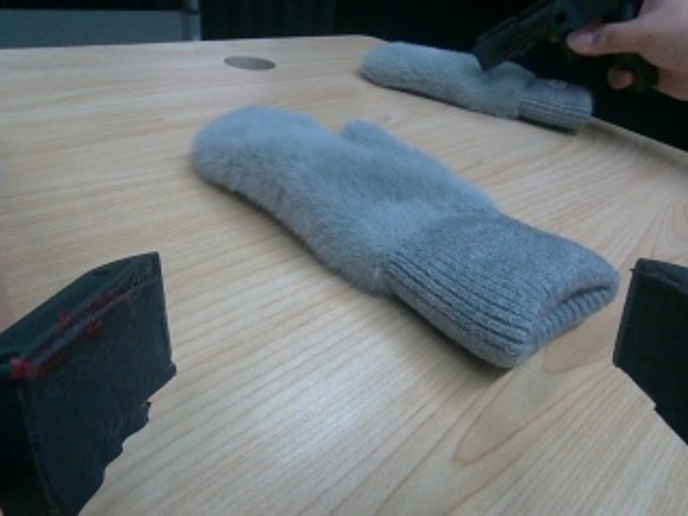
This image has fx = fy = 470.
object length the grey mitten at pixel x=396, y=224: 211 mm
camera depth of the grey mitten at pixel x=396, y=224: 206 mm
